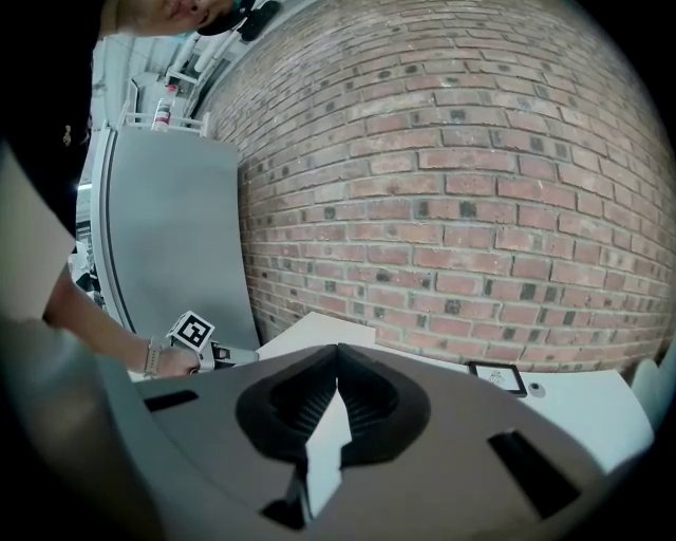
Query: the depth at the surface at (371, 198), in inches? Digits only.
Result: 15.7
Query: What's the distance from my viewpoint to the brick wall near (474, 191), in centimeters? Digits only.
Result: 27.1
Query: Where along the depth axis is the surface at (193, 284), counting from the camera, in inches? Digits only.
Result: 18.5
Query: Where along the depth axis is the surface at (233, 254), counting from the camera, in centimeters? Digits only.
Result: 60.6
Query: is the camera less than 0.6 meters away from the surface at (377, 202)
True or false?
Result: true
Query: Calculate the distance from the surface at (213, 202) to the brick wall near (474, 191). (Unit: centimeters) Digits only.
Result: 82.2
